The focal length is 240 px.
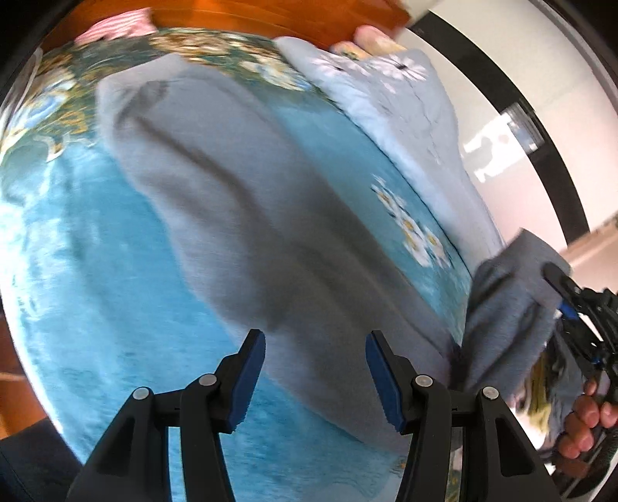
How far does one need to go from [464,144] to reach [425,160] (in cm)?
120.6

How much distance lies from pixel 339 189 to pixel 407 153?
0.928 ft

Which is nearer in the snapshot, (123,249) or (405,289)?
(123,249)

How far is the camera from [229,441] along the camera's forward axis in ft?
0.374

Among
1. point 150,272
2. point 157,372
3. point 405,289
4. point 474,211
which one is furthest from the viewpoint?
point 474,211

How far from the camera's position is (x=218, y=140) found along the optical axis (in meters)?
0.177

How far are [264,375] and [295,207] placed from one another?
5.71 inches

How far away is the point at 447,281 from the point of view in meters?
0.395

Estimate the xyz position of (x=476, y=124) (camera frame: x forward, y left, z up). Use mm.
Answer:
(1118, -1152, 1015)

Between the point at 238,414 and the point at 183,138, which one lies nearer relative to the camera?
the point at 238,414

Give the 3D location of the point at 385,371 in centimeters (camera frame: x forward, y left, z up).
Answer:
(8.3, -2.9, -4.0)

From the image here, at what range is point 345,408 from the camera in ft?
0.549

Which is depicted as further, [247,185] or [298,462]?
[247,185]

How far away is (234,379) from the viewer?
0.244 feet

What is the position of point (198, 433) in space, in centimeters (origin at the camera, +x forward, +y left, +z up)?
(4.7, 3.1, -4.5)

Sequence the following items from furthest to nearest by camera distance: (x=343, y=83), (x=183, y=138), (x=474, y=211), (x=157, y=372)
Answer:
(x=474, y=211), (x=343, y=83), (x=183, y=138), (x=157, y=372)

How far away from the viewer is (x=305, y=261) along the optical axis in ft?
0.644

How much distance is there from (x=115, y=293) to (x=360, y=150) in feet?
1.513

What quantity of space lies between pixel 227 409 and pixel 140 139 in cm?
19.6

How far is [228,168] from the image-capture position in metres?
0.175

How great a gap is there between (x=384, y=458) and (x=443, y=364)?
161mm

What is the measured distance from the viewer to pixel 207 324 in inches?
5.64

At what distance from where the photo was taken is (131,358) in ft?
0.344
